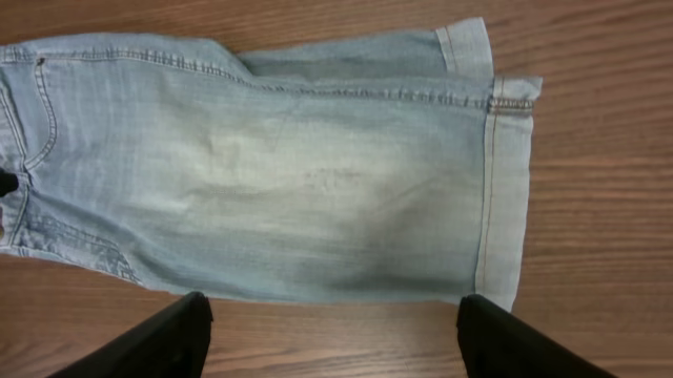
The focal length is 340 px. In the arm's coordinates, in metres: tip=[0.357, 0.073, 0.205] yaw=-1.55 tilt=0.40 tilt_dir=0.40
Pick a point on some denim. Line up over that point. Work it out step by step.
Denim: pixel (300, 173)
Where the gripper would land: (370, 213)
Offset right in the image ≈ -0.061 m
Offset up in the image ≈ 0.034 m
Image right, in the arm's axes = (cos(yaw), sin(yaw)) = (cos(-1.55), sin(-1.55)) = (0.021, -1.000)
Image up, in the arm's axes = (-sin(yaw), cos(yaw)) = (1.000, 0.021)
Move = offset right · image right + offset up · image up = -0.061 · (0.021, -1.000) + 0.034 · (1.000, 0.021) = (0.033, 0.062) m
Target = tip + move = (0.357, 0.073) + (0.033, 0.062) = (0.390, 0.135) m
Distance to move = √(0.033² + 0.062²) = 0.070 m
Lined up before the move (within 0.02 m)? 0.070 ≥ 0.02, so no
